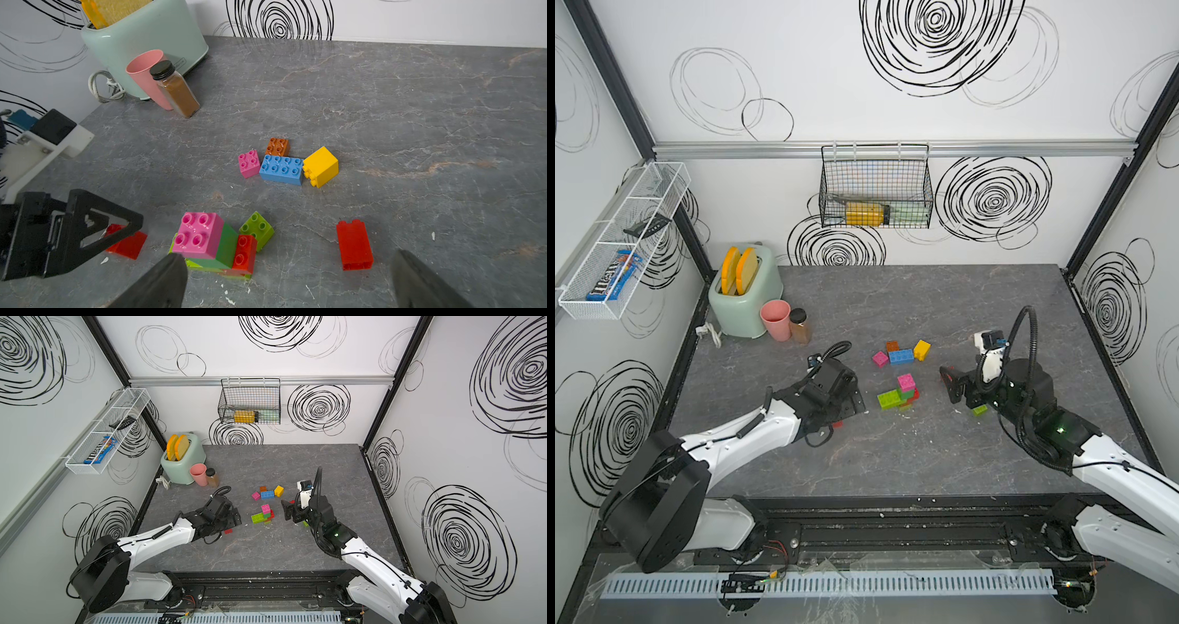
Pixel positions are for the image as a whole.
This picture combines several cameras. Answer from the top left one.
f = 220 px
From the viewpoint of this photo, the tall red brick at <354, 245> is 9.3 inches away.
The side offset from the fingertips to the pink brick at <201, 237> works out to 2.9 inches left.
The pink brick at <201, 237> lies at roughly 7.1 inches from the camera.
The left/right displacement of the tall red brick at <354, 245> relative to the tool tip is 2.7 inches right.
